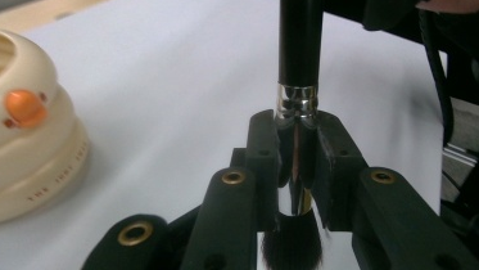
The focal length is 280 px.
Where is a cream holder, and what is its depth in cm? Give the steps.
Location: (34, 154)
Endpoints: (41, 49), (41, 205)
Span in the image = 205 - 49 = 156 px
Actual span ≈ 10.5 cm
Depth = focal length · actual span / span in the image = 280 · 10.5 / 156 = 18.8 cm
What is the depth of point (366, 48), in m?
0.42
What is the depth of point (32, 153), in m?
0.17
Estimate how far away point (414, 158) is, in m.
0.28
